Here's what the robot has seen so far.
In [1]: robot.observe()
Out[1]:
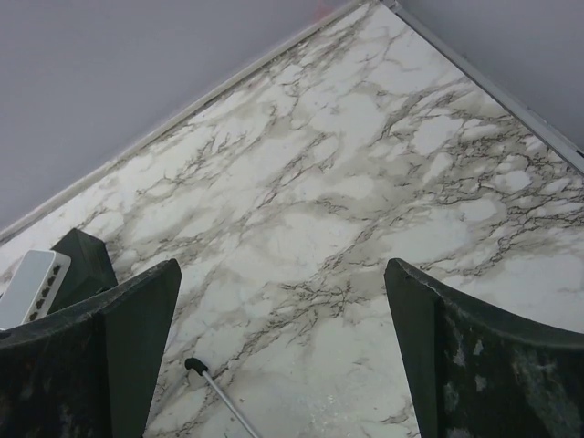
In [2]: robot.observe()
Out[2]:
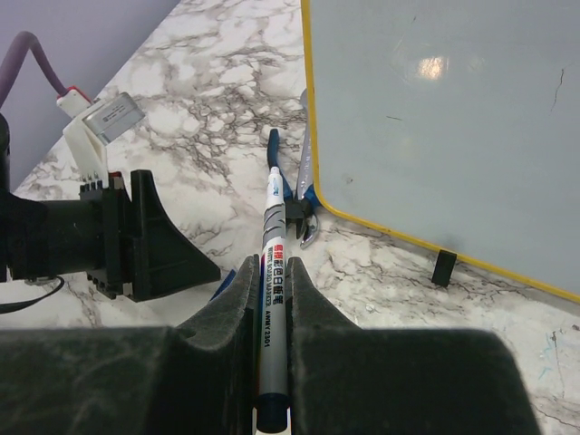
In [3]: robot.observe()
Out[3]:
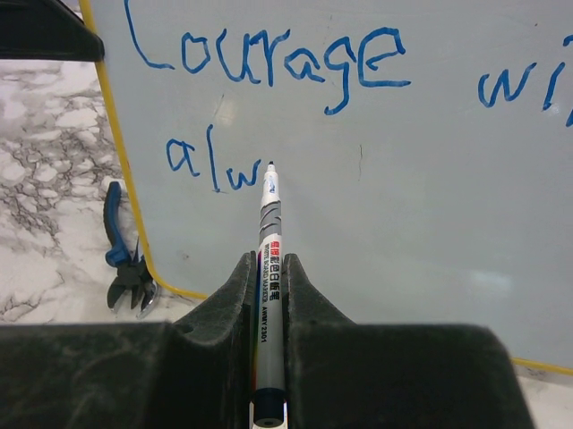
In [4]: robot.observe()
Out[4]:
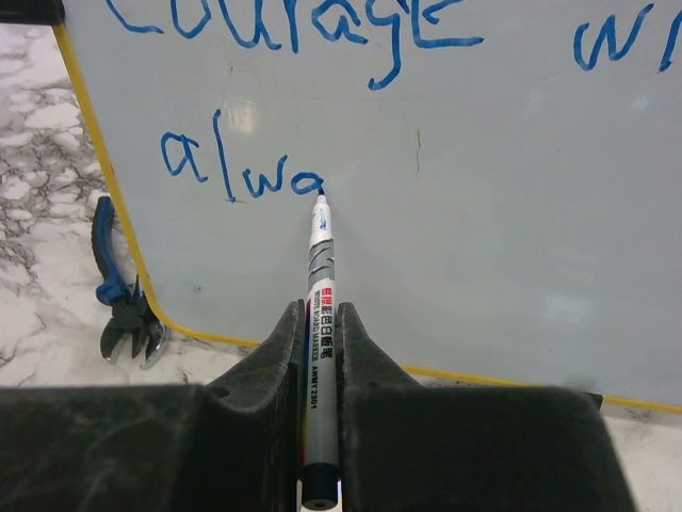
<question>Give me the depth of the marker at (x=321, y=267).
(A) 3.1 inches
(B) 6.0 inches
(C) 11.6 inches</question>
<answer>(B) 6.0 inches</answer>
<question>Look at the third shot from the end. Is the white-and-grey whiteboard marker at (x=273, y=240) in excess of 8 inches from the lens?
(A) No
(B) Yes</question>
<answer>(A) No</answer>
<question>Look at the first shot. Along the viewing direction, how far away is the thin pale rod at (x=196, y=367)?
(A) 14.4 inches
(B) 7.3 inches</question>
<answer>(A) 14.4 inches</answer>
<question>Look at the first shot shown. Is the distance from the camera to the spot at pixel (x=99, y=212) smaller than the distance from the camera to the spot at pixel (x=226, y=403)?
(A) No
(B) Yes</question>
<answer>(A) No</answer>
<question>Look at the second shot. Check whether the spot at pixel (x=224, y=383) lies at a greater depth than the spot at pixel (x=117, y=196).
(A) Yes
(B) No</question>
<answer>(B) No</answer>
